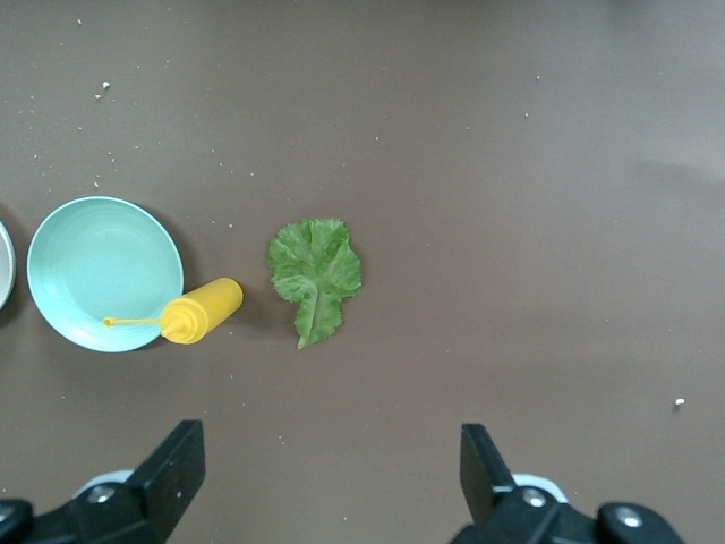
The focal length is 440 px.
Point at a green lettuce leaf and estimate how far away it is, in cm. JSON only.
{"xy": [313, 263], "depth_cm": 55.6}
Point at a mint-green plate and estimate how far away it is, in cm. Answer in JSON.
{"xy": [104, 260], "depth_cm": 56.7}
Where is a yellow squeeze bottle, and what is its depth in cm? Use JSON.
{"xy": [193, 314], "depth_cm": 42.9}
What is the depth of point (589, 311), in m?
0.572
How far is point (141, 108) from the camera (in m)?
0.542
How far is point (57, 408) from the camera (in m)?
0.603
